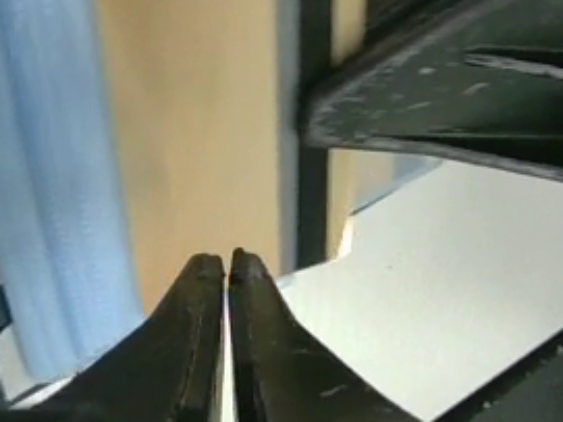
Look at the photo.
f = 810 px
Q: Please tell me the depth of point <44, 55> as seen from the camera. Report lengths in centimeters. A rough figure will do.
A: 14 centimeters, roughly.
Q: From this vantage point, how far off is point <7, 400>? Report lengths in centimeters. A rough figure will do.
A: About 17 centimeters from the camera.
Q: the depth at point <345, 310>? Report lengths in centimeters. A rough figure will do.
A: 25 centimeters, roughly.
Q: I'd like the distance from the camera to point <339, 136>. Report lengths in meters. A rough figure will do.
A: Somewhere near 0.17 meters.
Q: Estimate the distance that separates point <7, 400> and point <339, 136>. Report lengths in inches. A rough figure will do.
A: Estimated: 4 inches.
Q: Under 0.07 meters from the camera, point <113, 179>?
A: no
